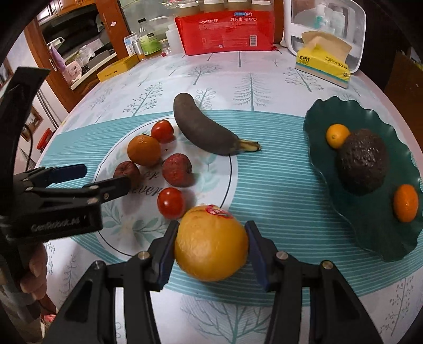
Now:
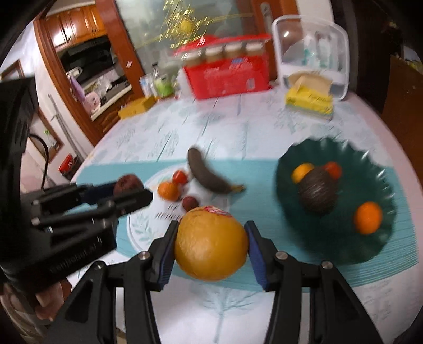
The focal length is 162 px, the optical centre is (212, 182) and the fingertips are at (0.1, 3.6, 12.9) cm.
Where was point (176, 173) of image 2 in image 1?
[157, 125]
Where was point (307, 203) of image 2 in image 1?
[356, 175]
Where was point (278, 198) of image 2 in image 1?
[312, 164]
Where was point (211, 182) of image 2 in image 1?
[207, 139]
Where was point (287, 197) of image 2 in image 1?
[321, 164]
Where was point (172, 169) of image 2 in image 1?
[152, 122]
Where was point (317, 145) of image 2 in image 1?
[345, 107]
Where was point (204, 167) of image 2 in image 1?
[199, 115]
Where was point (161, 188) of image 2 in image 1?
[134, 145]
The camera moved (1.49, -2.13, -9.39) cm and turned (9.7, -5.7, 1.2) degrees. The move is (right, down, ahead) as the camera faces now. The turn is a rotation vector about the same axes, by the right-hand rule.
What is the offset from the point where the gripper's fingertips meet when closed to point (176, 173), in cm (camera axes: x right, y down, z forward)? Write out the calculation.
Same point in image 1: (157, 125)
Lens distortion: too large to triangulate
Estimated depth ≈ 29.9 cm
Right of the camera = (x − centre x) × depth / focal length = (176 − 212) × 29.9 / 162 = -6.6 cm
Down from the camera = (y − centre y) × depth / focal length = (173 − 182) × 29.9 / 162 = -1.7 cm
Offset = (right, down, depth) − fingertips = (-6.6, -1.7, 29.9) − (0.1, 3.6, 12.9) = (-6.7, -5.3, 17.0) cm
Between the fingers? no
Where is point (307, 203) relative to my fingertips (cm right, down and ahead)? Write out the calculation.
Same point in image 1: (356, 175)
Lens distortion: too large to triangulate
Estimated depth ≈ 18.2 cm
Right of the camera ≈ 12.4 cm
Down from the camera ≈ 2.8 cm
Offset = (right, down, depth) − fingertips = (12.4, 2.8, 18.2) − (0.1, 3.6, 12.9) = (12.3, -0.8, 5.3) cm
Between the fingers? no
